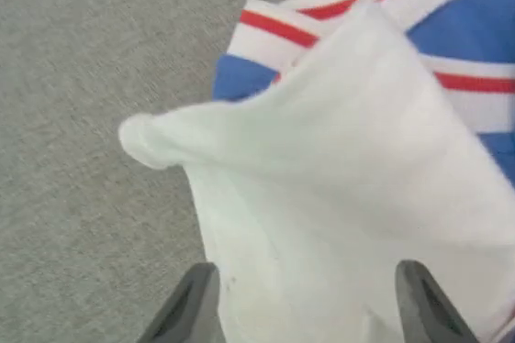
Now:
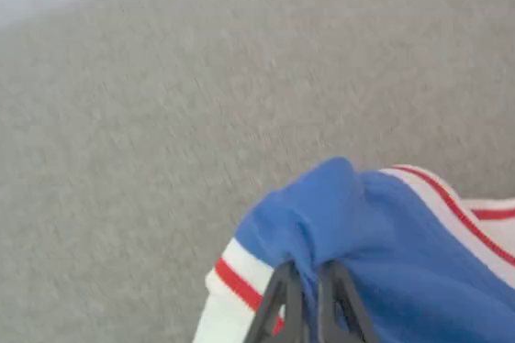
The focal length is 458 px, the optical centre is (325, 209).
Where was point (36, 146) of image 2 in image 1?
out of view
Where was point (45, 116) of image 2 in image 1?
out of view
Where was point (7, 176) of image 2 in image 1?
out of view
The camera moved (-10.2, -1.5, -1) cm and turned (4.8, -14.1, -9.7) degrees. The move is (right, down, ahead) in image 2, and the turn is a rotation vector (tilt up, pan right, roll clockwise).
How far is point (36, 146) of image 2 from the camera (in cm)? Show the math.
Match in image 1: out of view, so can't triangulate
Depth by eye: about 20.5 cm
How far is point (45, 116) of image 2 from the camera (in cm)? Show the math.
Match in image 1: out of view, so can't triangulate
Depth by eye: about 21.4 cm
